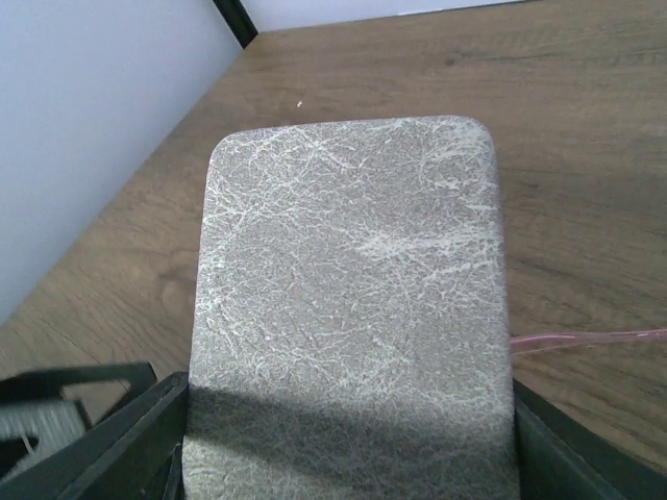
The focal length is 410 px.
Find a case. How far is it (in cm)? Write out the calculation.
Location: (349, 292)
Edges: (195, 308), (507, 308)
Span in the image = 507 - 195 = 312 px
Real span ≈ 6.4 cm
Depth = focal length × real span / span in the image = 410 × 6.4 / 312 = 8.4 cm
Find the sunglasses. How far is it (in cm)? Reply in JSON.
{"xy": [589, 339], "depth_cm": 22.3}
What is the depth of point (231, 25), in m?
0.69
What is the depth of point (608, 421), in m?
0.20
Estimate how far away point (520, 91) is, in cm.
35.2
